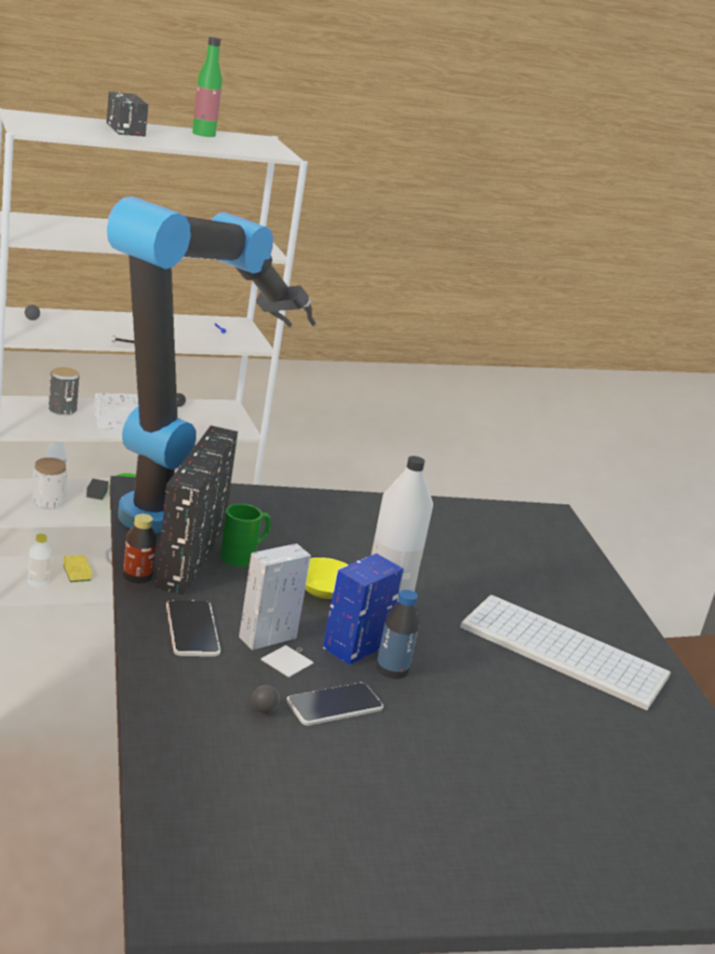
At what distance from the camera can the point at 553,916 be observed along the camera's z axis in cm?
163.7

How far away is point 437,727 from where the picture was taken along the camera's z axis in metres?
1.965

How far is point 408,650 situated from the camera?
2.046m

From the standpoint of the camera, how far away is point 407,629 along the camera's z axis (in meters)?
2.022

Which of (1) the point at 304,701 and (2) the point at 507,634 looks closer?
(1) the point at 304,701

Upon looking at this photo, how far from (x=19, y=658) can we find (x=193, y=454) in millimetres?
1164

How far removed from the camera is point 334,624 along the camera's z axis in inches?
81.82

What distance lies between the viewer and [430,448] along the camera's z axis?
472.1 cm

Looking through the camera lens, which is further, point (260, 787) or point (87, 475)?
point (87, 475)

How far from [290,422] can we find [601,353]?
185.0cm

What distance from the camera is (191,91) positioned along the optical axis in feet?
15.268

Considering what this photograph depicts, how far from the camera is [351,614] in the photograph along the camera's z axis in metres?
2.046

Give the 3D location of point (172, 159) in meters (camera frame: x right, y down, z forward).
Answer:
(-0.709, -1.216, 4.749)

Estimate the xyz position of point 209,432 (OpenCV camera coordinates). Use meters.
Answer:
(-0.278, -0.083, 2.315)

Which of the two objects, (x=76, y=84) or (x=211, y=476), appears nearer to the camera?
(x=211, y=476)

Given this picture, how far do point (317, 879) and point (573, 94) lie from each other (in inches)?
167.46

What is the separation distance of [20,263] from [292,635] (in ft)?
10.091
